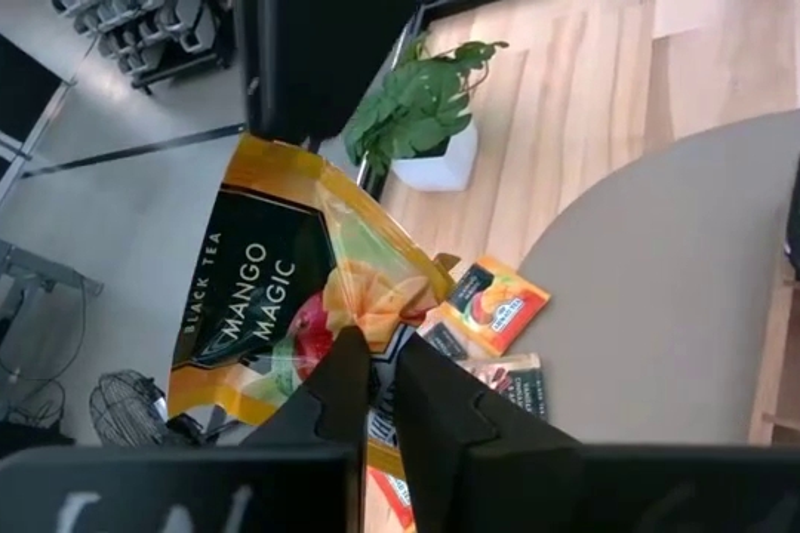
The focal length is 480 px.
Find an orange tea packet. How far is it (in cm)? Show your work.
Pixel: (497, 301)
Endpoints: (469, 336), (516, 273)
Apparent size = √((516 - 469)² + (336 - 273)²) = 79 px
Actual size ≈ 6.6 cm
Depth = focal length × actual size / apparent size = 480 × 6.6 / 79 = 40.1 cm
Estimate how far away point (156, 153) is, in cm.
288.7
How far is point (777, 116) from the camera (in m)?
0.347
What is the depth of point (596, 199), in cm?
39.6
